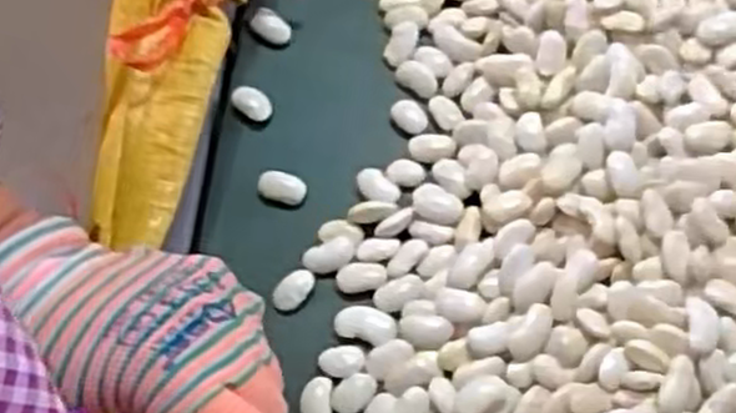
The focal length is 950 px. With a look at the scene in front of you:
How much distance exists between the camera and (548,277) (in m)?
0.396

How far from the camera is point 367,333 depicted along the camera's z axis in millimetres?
403

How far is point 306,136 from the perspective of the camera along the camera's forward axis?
44.9cm

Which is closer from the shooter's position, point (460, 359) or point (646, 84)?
point (460, 359)

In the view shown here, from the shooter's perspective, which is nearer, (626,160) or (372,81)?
(626,160)

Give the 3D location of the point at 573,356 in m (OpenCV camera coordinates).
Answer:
(0.084, 0.061, 0.383)

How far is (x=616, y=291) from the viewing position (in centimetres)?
39.1

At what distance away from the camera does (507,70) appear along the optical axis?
1.472 feet

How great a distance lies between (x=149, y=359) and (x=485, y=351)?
0.477 feet

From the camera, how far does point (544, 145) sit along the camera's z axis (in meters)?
0.427

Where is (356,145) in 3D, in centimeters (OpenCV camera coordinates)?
(-0.5, -2.8, 44.4)

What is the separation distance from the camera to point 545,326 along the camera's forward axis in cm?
39.0

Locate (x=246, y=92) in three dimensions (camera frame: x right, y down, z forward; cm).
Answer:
(-5.6, -5.3, 45.6)

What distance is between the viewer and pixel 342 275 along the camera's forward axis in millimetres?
417

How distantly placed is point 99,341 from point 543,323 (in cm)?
17.8

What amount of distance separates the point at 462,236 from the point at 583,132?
73 millimetres

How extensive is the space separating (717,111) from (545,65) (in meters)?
0.082

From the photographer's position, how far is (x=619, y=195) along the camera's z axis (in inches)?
16.06

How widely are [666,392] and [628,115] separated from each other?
129 mm

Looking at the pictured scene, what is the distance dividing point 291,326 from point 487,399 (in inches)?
3.59
